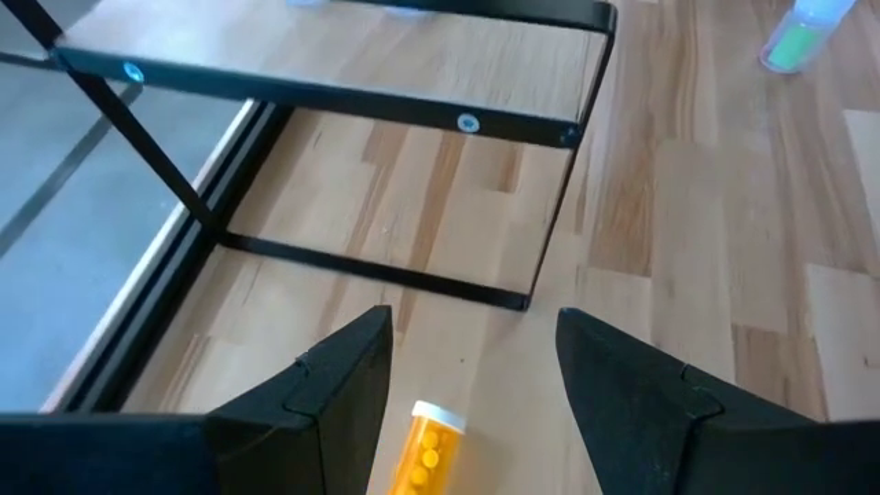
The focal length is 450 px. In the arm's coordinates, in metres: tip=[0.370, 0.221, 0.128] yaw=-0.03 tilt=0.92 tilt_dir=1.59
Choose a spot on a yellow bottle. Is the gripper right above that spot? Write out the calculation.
Yellow bottle: pixel (437, 426)
Spot straight below the gripper: (484, 432)
Error right in the picture ≈ -0.022 m
Error up in the picture ≈ 0.000 m
Picture right, in the arm's axes = (cos(yaw), sin(yaw)) = (cos(-0.03), sin(-0.03)) = (1.000, -0.030)
Picture up, in the arm's axes = (-sin(yaw), cos(yaw)) = (0.030, 1.000)
Move = error right · picture right + error up · picture up = -0.022 · (1.000, -0.030) + 0.000 · (0.030, 1.000) = (-0.022, 0.001) m
Goal = tip + move = (0.370, 0.221) + (-0.022, 0.001) = (0.348, 0.222) m
Length of the move = √((-0.022)² + 0.001²) = 0.022 m
Lined up (within 0.02 m)? 0.022 ≥ 0.02, so no
